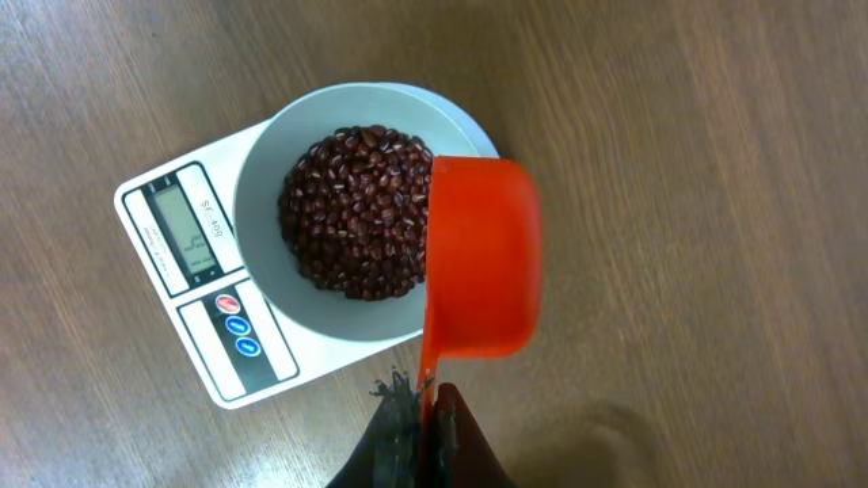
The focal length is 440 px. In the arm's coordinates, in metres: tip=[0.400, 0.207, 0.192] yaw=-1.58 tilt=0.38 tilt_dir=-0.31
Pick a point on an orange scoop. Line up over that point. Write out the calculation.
Orange scoop: at (483, 262)
Spot straight below the gripper: (400, 286)
Error right in the image ≈ 0.012 m
Error up in the image ≈ 0.030 m
Image right, in the arm's axes = (cos(yaw), sin(yaw)) = (cos(-1.58), sin(-1.58)) = (-0.009, -1.000)
Image up, in the arm's axes = (-sin(yaw), cos(yaw)) = (1.000, -0.009)
Move = error right * image right + error up * image up = 0.012 * (-0.009, -1.000) + 0.030 * (1.000, -0.009) = (0.030, -0.012) m
Target = tip + move = (0.400, 0.207) + (0.030, -0.012) = (0.430, 0.195) m
Distance to move = sqrt(0.030^2 + (-0.012)^2) = 0.032 m
Lined up to begin with (within 0.02 m)? 0.032 >= 0.02, so no
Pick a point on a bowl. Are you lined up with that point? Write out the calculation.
Bowl: at (354, 103)
Spot straight below the gripper: (400, 286)
Error right in the image ≈ -0.023 m
Error up in the image ≈ 0.094 m
Image right, in the arm's axes = (cos(yaw), sin(yaw)) = (cos(-1.58), sin(-1.58)) = (-0.009, -1.000)
Image up, in the arm's axes = (-sin(yaw), cos(yaw)) = (1.000, -0.009)
Move = error right * image right + error up * image up = -0.023 * (-0.009, -1.000) + 0.094 * (1.000, -0.009) = (0.094, 0.022) m
Target = tip + move = (0.400, 0.207) + (0.094, 0.022) = (0.494, 0.229) m
Distance to move = sqrt(0.094^2 + 0.022^2) = 0.097 m
Lined up (within 0.02 m)? 0.097 >= 0.02, so no
